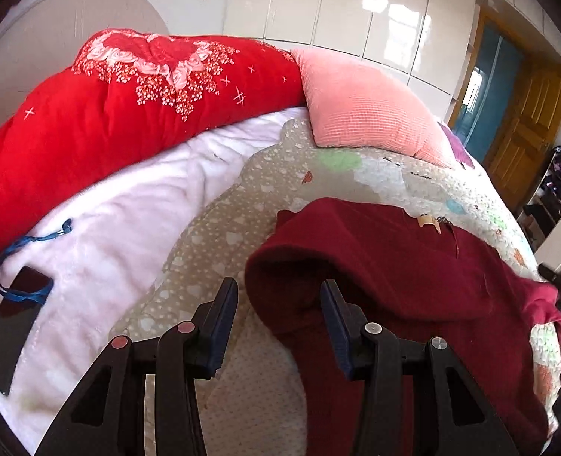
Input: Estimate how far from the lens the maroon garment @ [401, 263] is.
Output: The maroon garment @ [401, 263] sits about 0.217m away.
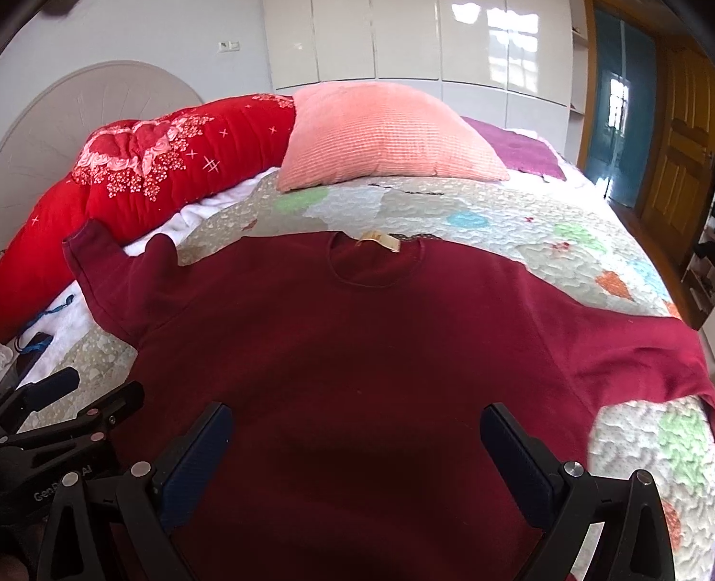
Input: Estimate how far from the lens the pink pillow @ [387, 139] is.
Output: The pink pillow @ [387, 139] sits about 0.443m away.
